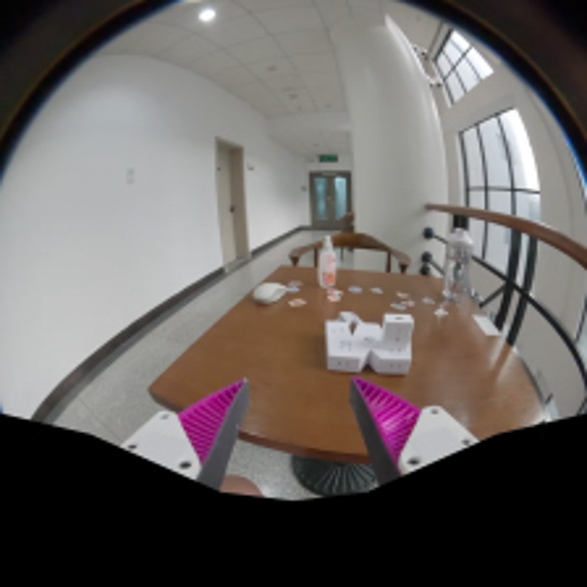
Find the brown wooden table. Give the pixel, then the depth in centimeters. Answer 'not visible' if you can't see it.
(263, 368), 36 centimeters
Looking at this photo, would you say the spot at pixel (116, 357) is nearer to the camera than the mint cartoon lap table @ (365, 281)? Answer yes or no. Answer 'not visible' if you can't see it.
not visible
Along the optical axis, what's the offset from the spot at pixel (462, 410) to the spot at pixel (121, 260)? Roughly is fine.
134 centimeters
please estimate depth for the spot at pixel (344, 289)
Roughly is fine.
66 centimeters
